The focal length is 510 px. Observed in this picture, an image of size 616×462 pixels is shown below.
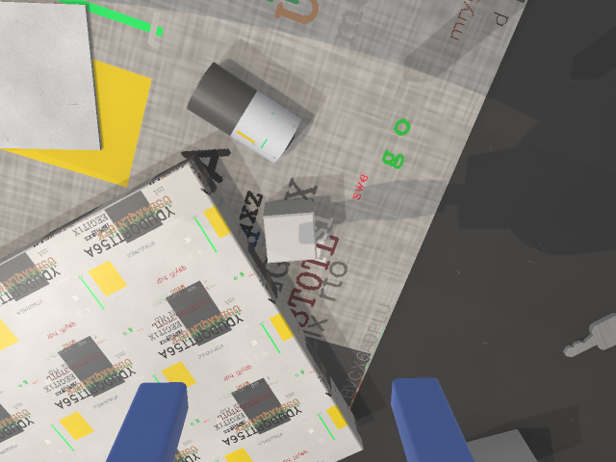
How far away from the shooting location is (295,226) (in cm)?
25.7

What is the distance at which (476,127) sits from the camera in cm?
27.3

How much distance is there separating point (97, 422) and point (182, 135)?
0.171 meters

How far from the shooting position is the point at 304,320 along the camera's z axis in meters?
0.304

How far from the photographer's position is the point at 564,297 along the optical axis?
0.309 m

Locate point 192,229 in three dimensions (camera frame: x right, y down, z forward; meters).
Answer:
(-0.058, -0.001, 0.256)

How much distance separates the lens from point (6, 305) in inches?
10.46

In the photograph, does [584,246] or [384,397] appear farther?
[384,397]

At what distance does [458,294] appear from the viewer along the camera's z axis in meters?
0.305

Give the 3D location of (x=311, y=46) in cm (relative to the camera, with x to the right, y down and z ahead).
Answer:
(0.2, -9.2, 25.3)

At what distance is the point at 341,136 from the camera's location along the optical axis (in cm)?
26.9

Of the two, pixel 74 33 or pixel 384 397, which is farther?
pixel 384 397

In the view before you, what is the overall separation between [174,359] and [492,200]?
0.651ft

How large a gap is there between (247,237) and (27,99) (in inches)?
5.15

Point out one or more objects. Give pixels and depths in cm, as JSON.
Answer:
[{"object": "key", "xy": [597, 337], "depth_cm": 31.6}, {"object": "box", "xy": [159, 321], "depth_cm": 27.3}, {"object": "block", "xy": [290, 231], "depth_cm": 25.8}, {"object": "battery", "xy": [243, 113], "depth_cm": 23.8}, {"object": "tile", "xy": [47, 78], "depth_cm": 25.1}]

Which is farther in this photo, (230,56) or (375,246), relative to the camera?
(375,246)

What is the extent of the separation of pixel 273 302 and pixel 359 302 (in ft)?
0.188

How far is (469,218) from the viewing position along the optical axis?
29.0 centimetres
